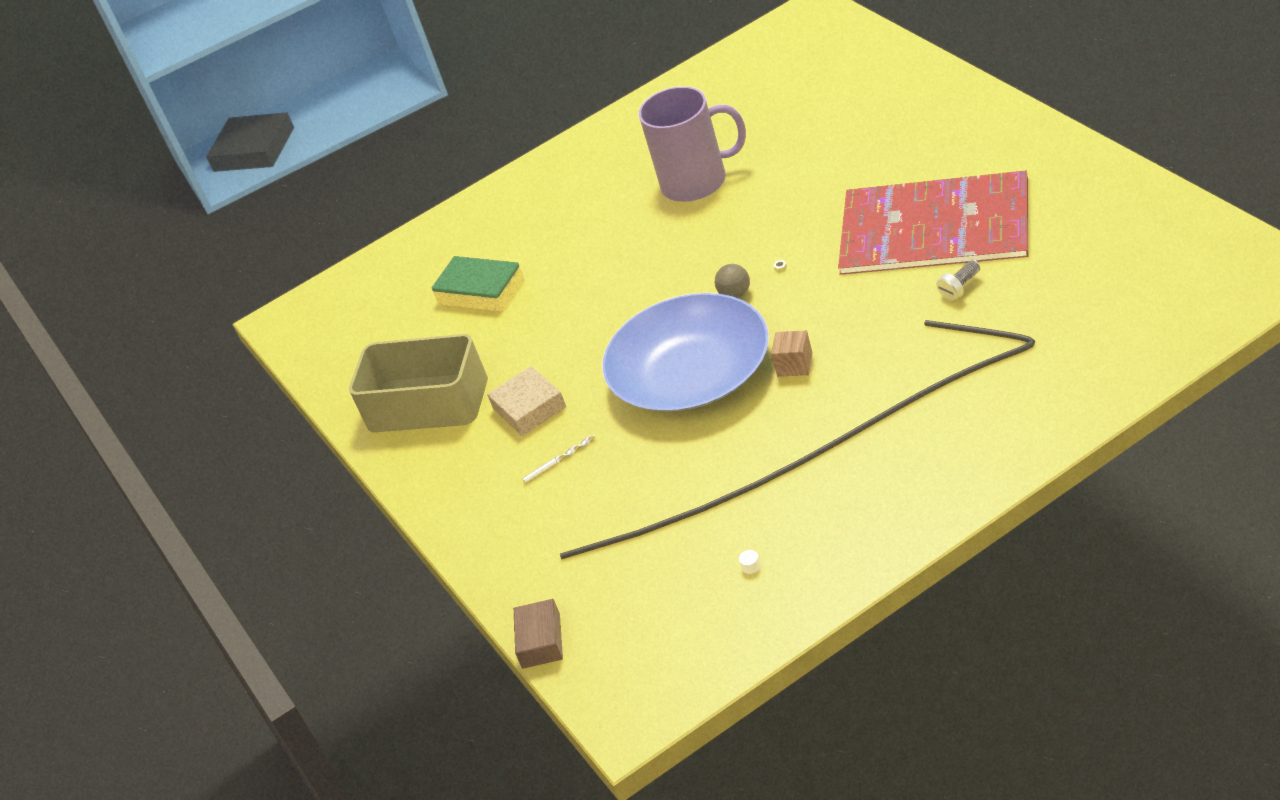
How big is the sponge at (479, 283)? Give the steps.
Physical size: about 10.0 cm
Edge pixels: (437, 279), (518, 287)
Size in the image = sqrt((518 - 437)^2 + (287 - 279)^2) = 81 px
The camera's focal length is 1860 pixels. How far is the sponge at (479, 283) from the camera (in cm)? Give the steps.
Distance from the camera = focal length * physical size / size in the image = 1860 * 10.0 / 81 = 229.6 cm
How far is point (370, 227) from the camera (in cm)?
354.1
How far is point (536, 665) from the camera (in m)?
1.751
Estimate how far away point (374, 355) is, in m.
2.083
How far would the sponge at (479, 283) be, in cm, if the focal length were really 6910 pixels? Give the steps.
Distance from the camera = focal length * physical size / size in the image = 6910 * 10.0 / 81 = 853.1 cm
